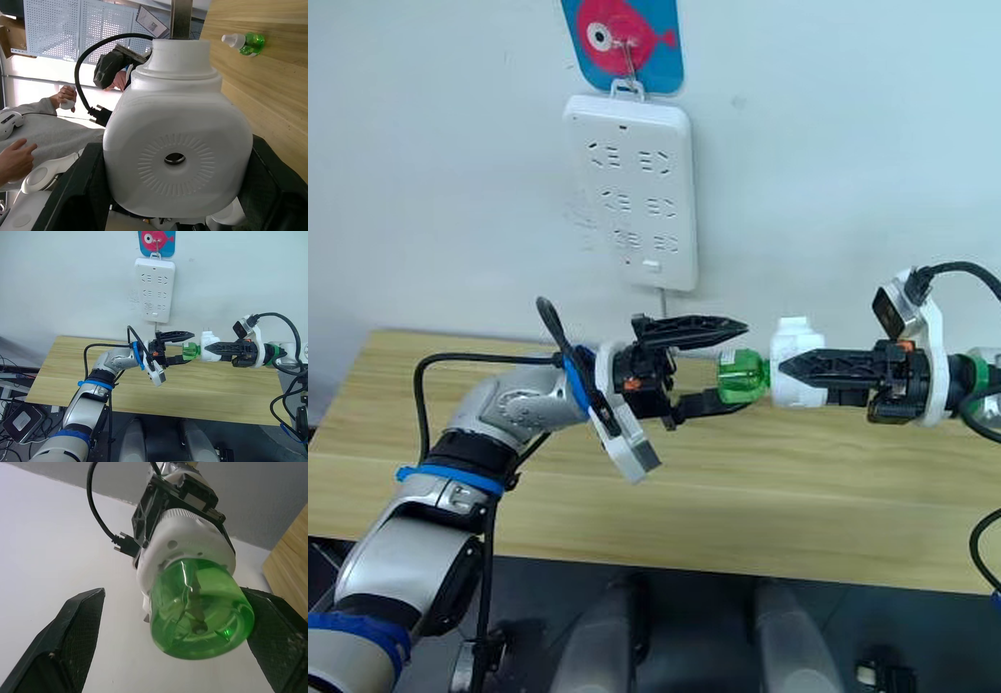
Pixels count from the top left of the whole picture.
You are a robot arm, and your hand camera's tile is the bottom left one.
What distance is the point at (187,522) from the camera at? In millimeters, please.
Approx. 105 millimeters.
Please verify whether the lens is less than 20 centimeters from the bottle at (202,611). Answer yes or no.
Yes.
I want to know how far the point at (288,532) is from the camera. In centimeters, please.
Approx. 43.8 centimeters.
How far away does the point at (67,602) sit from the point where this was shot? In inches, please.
Approx. 3.1 inches.
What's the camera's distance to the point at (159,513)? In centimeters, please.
Approx. 13.1 centimeters.
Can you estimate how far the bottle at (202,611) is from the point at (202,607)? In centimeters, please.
Approx. 0.2 centimeters.
